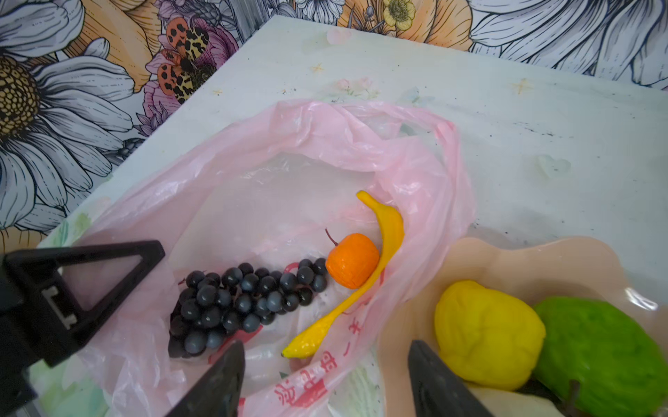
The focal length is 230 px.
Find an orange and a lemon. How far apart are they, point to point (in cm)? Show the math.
Orange: at (353, 258), depth ≈ 23.2 cm
Lemon: at (490, 330), depth ≈ 15.3 cm
Offset across the image ≈ 8.8 cm
Depth offset = 23.2 - 15.3 = 7.9 cm
Total distance = √(offset across the image² + depth offset²) = √(8.8² + 7.9²) = 11.8 cm
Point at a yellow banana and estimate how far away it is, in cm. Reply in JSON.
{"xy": [302, 348], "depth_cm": 22.5}
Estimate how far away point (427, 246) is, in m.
0.19
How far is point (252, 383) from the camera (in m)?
0.24
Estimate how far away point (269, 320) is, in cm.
25.0
